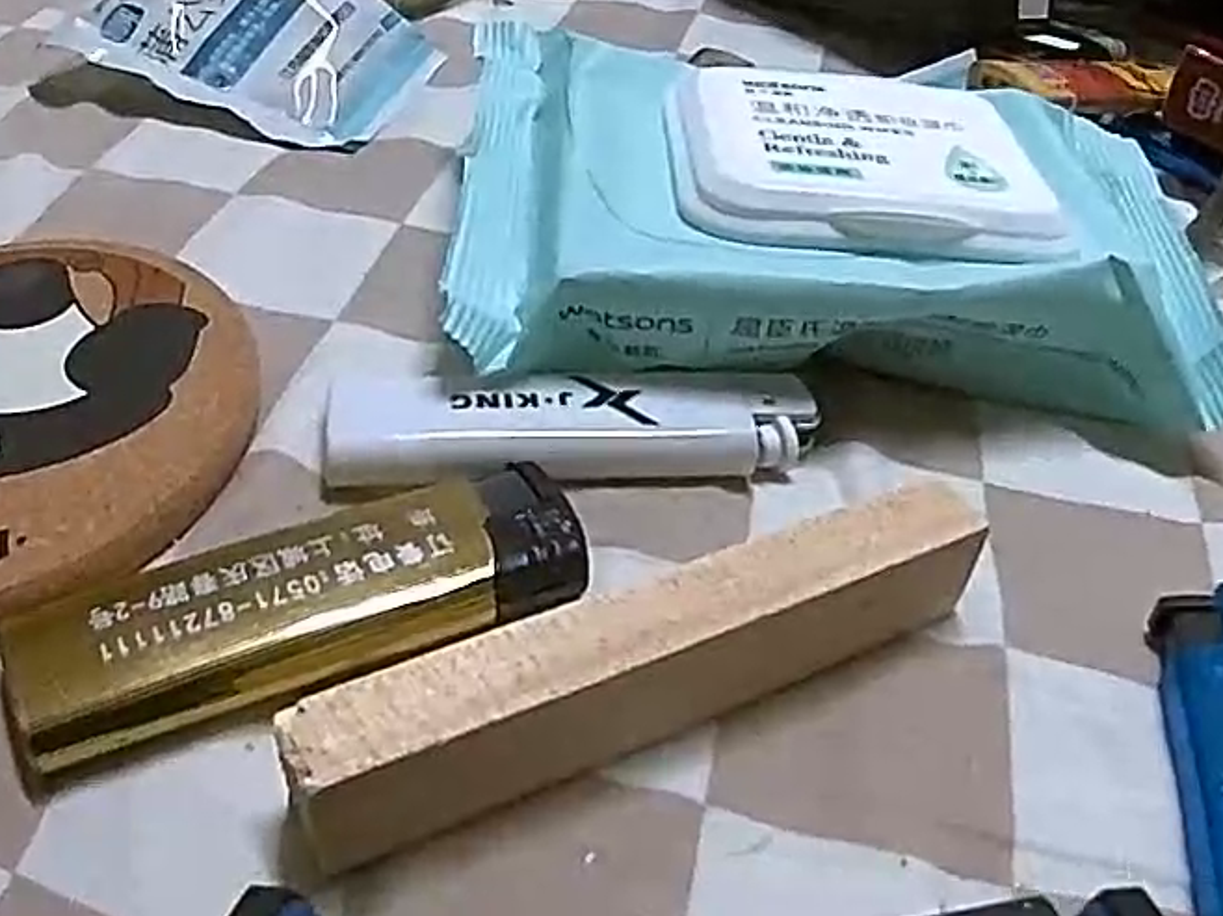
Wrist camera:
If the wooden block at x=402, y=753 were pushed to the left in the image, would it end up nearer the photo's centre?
No
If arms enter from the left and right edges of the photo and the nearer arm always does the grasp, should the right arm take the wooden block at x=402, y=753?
No
